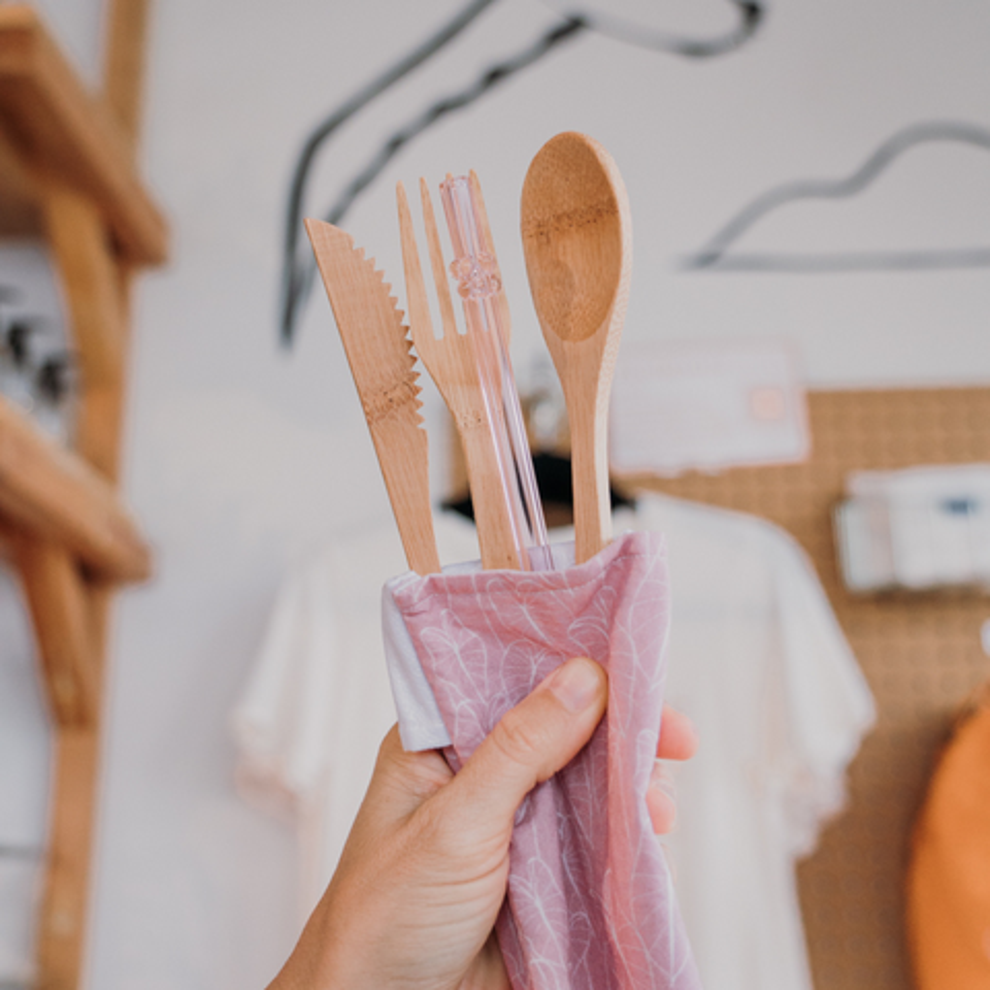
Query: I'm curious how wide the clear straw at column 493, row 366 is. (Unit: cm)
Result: 0.9 centimeters
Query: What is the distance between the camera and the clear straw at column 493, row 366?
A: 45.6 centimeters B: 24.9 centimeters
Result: A
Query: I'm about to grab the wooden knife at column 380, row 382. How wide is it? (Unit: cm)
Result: 1.9 centimeters
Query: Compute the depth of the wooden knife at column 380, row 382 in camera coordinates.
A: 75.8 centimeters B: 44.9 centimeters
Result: B
